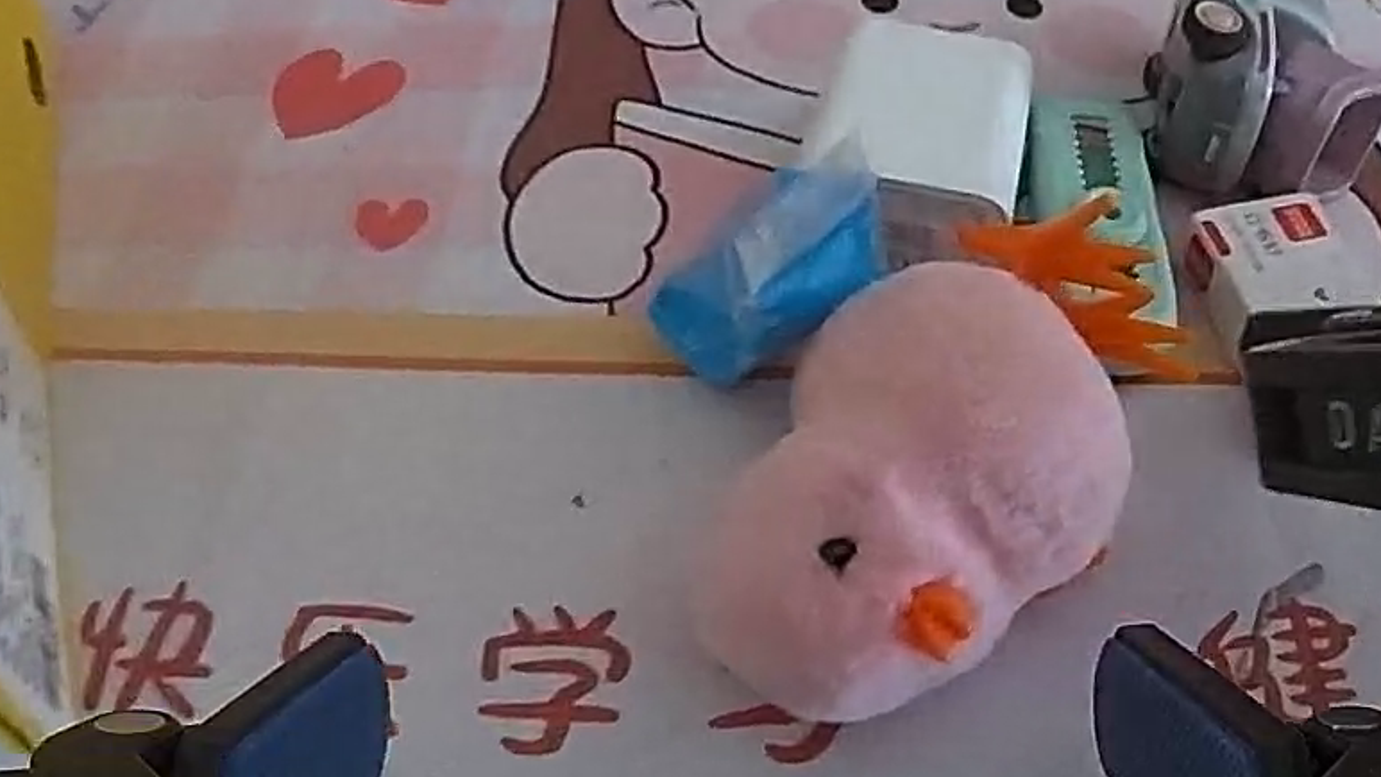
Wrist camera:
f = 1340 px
Q: Suppose the image were accidentally flipped top-to-bottom. On which side of centre would the pink plush chick then be, left or right?
A: right
Q: Where should a robot be, right or left of the white charger, to push it away from the side edge of the picture it's nearest?
A: right
Q: After mirroring the image top-to-bottom, which would appear higher, the blue packet located at 766,276 or the white charger?
A: the blue packet
